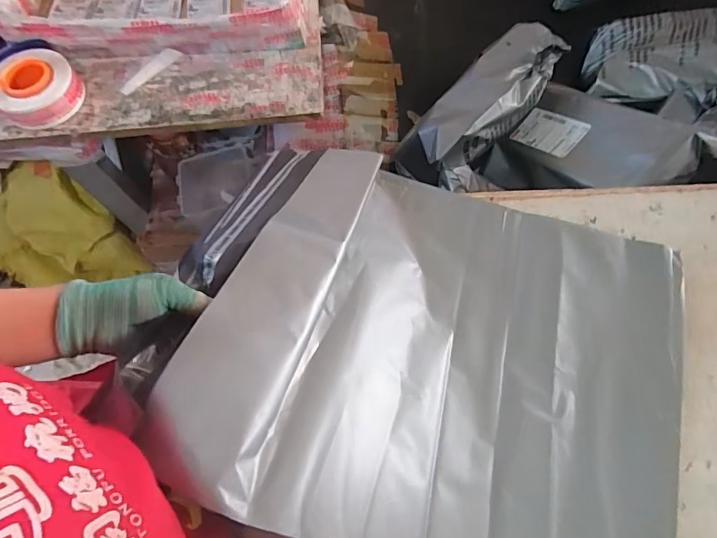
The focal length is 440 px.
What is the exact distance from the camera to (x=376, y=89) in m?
0.871

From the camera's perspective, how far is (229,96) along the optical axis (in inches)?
29.82

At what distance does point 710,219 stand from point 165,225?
42.00 inches

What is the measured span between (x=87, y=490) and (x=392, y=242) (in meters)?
0.417

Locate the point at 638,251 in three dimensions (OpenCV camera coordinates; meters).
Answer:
(0.383, -0.023, 0.593)

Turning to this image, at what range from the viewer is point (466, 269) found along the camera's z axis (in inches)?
22.81

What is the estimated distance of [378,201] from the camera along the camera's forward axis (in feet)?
1.971

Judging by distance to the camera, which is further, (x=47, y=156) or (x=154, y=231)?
(x=154, y=231)

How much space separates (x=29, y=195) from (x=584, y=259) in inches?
45.16

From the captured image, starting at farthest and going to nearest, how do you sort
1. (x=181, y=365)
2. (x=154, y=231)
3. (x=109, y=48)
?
(x=154, y=231), (x=109, y=48), (x=181, y=365)

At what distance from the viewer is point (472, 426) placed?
1.610 ft

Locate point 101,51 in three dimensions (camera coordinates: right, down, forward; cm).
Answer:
(-43.9, -37.2, 78.4)

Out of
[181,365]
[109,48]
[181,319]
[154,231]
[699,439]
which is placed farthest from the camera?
[154,231]

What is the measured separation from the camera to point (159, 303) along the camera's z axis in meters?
0.404

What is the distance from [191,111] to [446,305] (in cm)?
53.1

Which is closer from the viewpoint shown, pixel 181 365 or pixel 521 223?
pixel 181 365

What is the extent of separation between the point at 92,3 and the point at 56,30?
139 millimetres

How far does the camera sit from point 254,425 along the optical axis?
1.238 ft

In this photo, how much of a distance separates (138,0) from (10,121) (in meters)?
0.305

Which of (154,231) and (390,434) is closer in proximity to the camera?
(390,434)

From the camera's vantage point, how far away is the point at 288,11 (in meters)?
0.713

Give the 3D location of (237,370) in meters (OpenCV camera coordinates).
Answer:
(-0.107, 0.090, 0.391)

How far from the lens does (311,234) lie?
506mm
